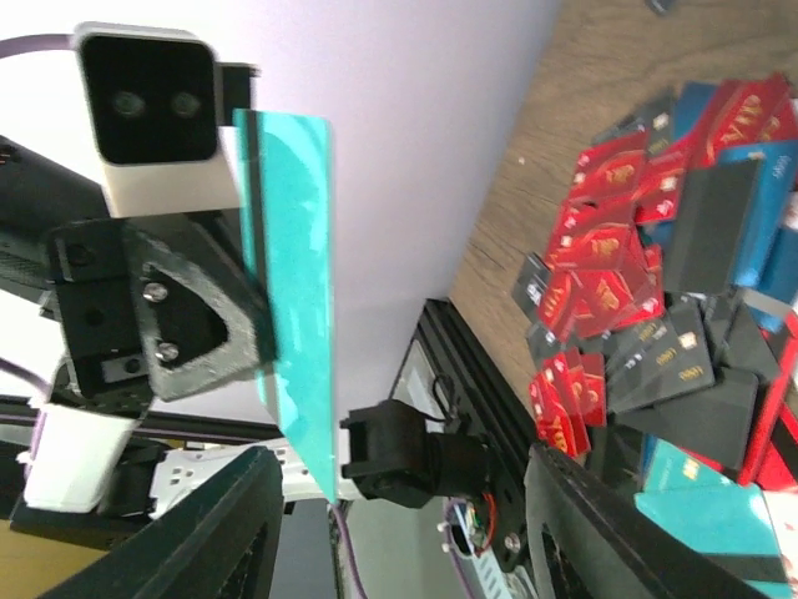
Does a leftward nudge carry the glossy black card at pixel (x=718, y=192) toward the centre or away from the centre of the image?

Toward the centre

If this photo were flipped horizontally, would the glossy black card at pixel (x=718, y=192) appear on the right or left side of the gripper?

Left

A time-of-flight sensor at the camera times light round trips. Which gives the longer round trip: the blue card at pixel (x=283, y=149) or the glossy black card at pixel (x=718, y=192)?

The glossy black card

Sliding the red card at pixel (x=594, y=406) away from the blue card at pixel (x=283, y=149)? Push it right or left, as the camera sees it?

Right

When a scanner sweeps this picture from top to bottom, does it reach the red card at pixel (x=594, y=406) earlier than the glossy black card at pixel (x=718, y=192)?

No

Should someone who says the red card at pixel (x=594, y=406) appears right of the gripper in the wrist camera view be corrected?

No

